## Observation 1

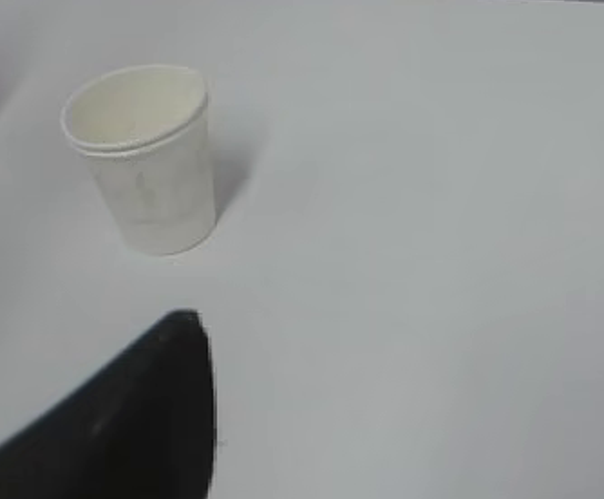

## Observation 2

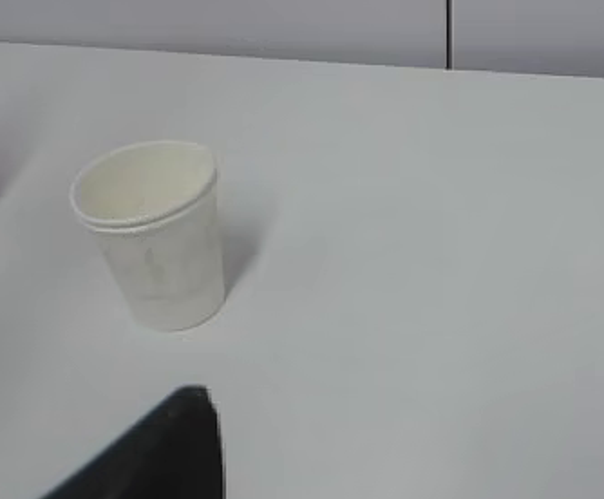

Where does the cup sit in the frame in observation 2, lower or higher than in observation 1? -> lower
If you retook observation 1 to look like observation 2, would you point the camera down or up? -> up
